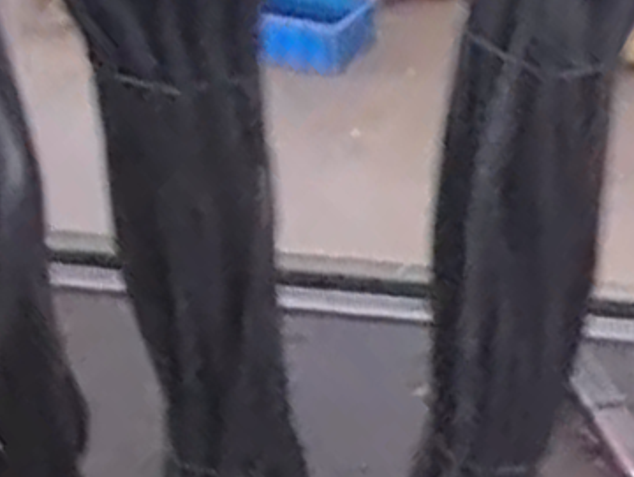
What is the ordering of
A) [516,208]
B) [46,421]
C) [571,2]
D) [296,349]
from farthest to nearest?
[296,349]
[46,421]
[516,208]
[571,2]

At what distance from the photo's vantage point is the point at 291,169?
2.904 meters

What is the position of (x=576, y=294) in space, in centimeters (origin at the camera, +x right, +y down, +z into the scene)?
(8.7, 1.9, 46.6)

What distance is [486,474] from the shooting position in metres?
0.493

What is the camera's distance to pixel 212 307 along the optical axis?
0.486m

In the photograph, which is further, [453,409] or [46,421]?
[46,421]

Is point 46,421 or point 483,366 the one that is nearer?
point 483,366

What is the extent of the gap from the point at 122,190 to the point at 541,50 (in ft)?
0.535

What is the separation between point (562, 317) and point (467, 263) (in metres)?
0.044

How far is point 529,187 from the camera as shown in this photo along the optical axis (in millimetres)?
425

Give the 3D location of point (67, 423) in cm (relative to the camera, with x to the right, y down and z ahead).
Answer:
(-10.5, 7.8, 58.0)

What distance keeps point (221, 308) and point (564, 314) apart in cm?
11.8

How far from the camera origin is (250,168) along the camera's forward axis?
1.504ft

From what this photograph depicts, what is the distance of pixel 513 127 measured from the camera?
41.4 centimetres

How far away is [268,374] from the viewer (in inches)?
20.11

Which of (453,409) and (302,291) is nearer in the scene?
(453,409)

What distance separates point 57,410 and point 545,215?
23.5cm

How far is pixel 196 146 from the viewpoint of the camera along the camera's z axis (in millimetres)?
449

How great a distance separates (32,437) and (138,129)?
17.2 centimetres

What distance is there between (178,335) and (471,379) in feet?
0.344

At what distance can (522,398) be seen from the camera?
479 mm

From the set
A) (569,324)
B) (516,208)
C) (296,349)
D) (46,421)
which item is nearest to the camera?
(516,208)

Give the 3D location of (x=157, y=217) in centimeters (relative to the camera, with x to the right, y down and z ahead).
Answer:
(-5.4, -0.7, 46.8)
